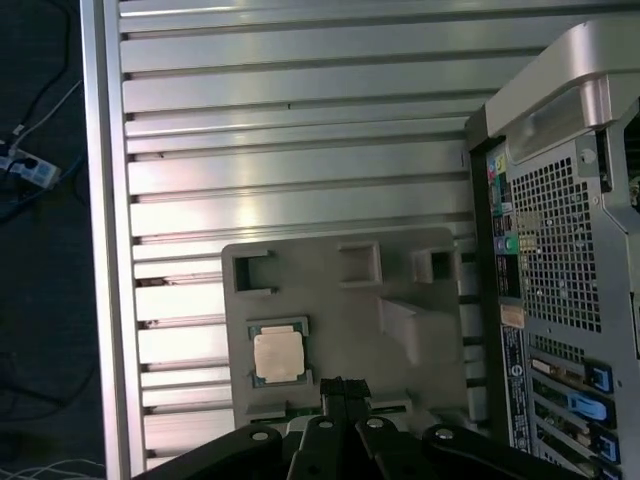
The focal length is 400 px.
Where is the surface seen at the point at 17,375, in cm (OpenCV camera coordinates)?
(-88.1, 38.0, 113.9)

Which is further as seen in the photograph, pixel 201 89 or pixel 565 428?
pixel 201 89

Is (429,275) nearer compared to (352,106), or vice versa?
(429,275)

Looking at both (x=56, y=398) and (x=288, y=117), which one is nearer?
(x=288, y=117)

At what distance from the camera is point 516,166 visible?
0.31m

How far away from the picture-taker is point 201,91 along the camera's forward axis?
1.225 feet

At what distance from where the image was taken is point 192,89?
37.3 centimetres

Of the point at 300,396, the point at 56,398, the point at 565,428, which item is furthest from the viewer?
the point at 56,398

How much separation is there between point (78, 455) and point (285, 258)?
3.901ft

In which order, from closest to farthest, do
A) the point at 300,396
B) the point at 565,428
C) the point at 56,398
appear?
the point at 565,428 → the point at 300,396 → the point at 56,398

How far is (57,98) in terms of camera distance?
3.845ft

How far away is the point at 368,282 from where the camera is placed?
0.33m

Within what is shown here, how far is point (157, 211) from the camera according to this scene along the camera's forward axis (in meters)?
0.37

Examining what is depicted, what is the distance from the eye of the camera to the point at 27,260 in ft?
3.76

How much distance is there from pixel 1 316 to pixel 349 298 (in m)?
1.24

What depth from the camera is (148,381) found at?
0.36 metres

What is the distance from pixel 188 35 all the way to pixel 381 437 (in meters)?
0.40

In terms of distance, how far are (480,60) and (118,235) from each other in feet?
1.26

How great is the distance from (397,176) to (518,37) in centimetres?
18.1

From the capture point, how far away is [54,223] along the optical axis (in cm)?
115.4

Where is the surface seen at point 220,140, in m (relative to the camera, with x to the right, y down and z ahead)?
(-0.094, -0.099, 0.373)

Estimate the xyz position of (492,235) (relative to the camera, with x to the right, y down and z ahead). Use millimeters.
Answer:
(156, -9, 357)

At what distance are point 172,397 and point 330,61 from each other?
13.79 inches
